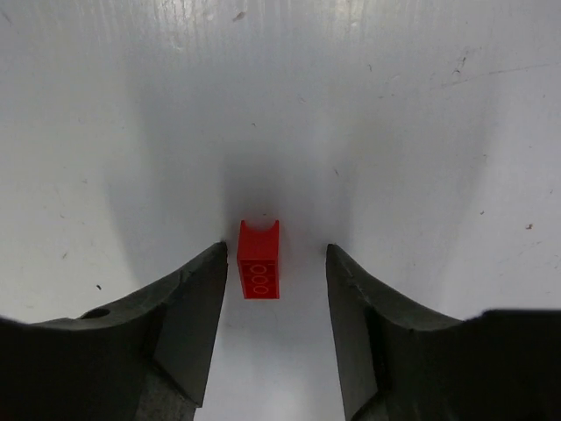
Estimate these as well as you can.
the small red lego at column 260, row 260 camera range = 13.1 cm.
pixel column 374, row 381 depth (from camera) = 6.4 cm.
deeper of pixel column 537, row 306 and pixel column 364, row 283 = Pixel column 537, row 306.
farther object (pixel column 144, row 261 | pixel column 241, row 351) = Pixel column 241, row 351.
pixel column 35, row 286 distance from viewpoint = 15.9 cm.
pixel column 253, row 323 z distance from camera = 16.8 cm.
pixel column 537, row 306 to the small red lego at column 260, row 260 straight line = 13.6 cm.
